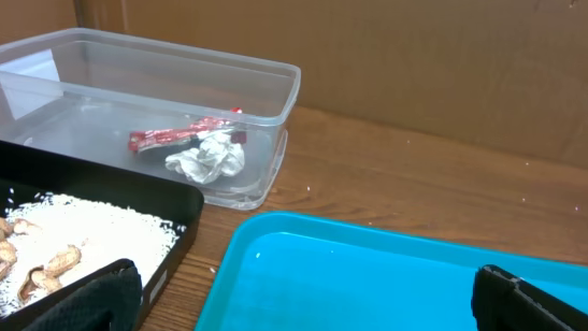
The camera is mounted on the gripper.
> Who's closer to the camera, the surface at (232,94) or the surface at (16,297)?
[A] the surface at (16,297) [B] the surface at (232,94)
A
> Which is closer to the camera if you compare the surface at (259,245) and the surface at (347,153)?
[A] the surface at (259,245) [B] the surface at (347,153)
A
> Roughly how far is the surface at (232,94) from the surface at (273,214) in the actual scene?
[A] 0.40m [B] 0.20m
B
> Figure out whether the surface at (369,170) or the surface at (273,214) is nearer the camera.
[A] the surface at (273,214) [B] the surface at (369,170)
A
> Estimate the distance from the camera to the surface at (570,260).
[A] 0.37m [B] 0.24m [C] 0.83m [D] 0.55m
A
